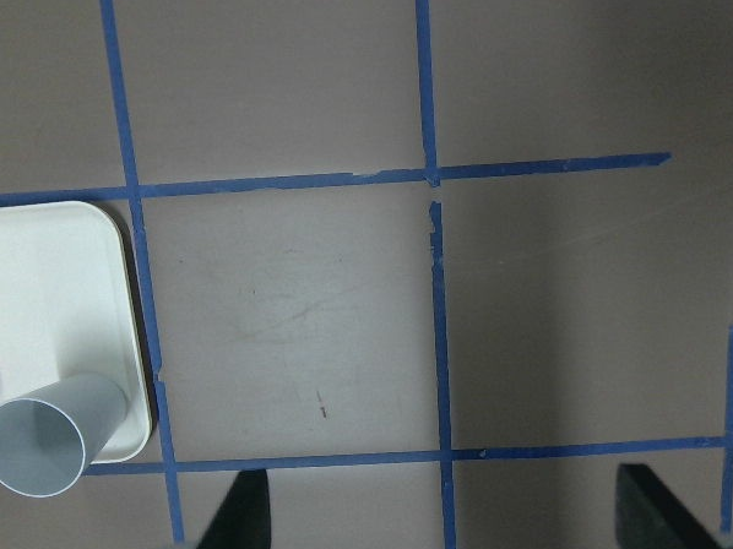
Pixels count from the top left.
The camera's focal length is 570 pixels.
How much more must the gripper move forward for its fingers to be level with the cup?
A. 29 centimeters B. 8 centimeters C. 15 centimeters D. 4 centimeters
A. 29 centimeters

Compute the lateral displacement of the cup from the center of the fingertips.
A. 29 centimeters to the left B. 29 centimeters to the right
A. 29 centimeters to the left

